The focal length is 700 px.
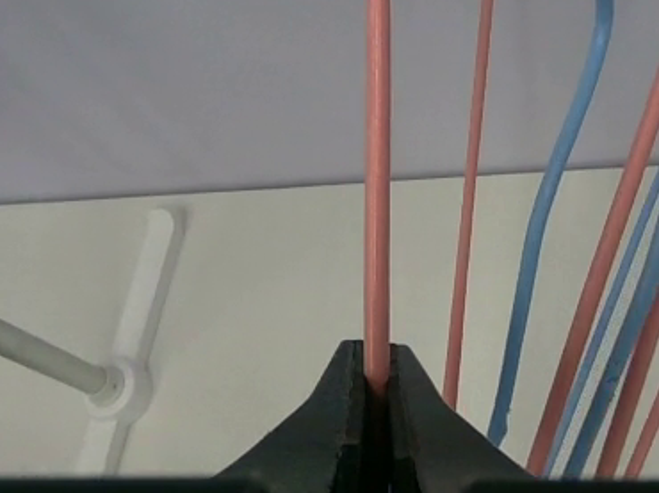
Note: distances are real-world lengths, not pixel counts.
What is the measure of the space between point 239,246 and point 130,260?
4.84 inches

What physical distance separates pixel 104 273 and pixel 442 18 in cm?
44.6

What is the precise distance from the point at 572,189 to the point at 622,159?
4.7 centimetres

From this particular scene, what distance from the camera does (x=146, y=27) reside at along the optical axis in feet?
1.688

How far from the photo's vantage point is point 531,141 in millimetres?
566

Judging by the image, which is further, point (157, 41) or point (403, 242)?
point (403, 242)

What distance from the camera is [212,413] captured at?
2.006ft

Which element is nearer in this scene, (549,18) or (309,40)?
(549,18)

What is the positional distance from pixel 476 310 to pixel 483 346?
3.2cm

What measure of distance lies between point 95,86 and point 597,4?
0.395m

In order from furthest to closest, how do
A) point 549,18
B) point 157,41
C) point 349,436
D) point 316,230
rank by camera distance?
1. point 316,230
2. point 157,41
3. point 549,18
4. point 349,436

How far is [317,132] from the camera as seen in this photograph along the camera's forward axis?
0.604 metres

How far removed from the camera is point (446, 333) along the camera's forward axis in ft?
1.858

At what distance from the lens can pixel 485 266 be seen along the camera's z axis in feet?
1.904

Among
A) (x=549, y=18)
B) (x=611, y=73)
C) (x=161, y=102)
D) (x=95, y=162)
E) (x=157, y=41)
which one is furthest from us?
(x=95, y=162)

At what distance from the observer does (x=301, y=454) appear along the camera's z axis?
0.087m

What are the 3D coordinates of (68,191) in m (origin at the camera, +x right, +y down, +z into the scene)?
(-0.283, -0.060, 0.784)

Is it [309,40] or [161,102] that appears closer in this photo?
[309,40]

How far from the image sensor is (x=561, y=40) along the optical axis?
45.7 centimetres

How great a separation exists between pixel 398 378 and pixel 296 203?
57.1 cm

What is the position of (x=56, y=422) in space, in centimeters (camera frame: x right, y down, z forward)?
(-25.5, 16.5, 66.6)

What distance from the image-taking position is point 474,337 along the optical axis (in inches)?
21.86

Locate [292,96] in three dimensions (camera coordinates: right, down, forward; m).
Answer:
(-0.028, -0.119, 0.563)
